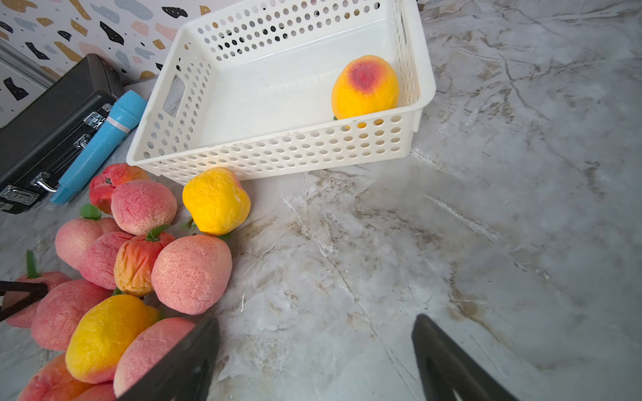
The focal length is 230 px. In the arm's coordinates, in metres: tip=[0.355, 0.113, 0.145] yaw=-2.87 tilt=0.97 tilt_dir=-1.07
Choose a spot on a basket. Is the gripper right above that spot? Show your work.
Basket: pixel (277, 139)
Spot straight below the gripper: (362, 324)
Gap right in the picture ≈ -0.053 m
Gap up in the picture ≈ 0.144 m
Picture right, in the arm's axes = (cos(yaw), sin(yaw)) = (cos(-2.87), sin(-2.87)) = (-0.963, -0.268)
Picture up, in the arm's axes = (-sin(yaw), cos(yaw)) = (0.268, -0.963)
Move = gap right × picture right + gap up × picture up = -0.053 × (-0.963, -0.268) + 0.144 × (0.268, -0.963) = (0.090, -0.124) m
New position = tip + move = (0.355, 0.113) + (0.090, -0.124) = (0.445, -0.011) m
Length of the move = √(0.090² + (-0.124)²) = 0.153 m
Lined up (within 0.02 m)? 0.153 ≥ 0.02, so no
